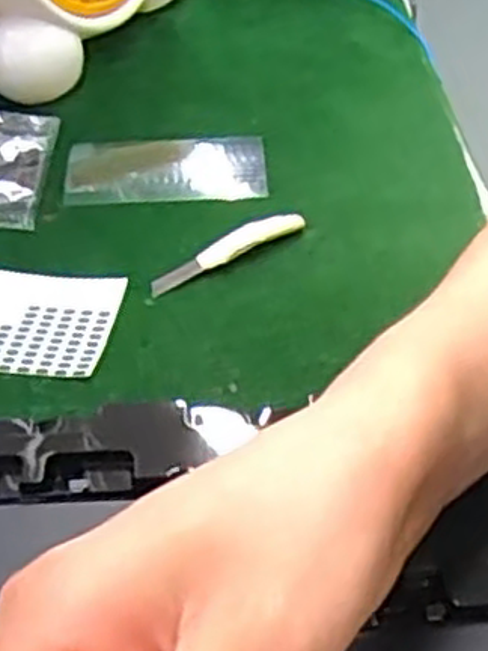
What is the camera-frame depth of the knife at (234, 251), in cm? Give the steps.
Edges: (150, 284), (301, 215)
True size across the view: about 8.2 cm
Apparent size = sqrt((301 - 150)^2 + (284 - 215)^2) = 166 px
Focal length: about 960 px
Depth = focal length * true size / apparent size = 960 * 8.2 / 166 = 47.4 cm
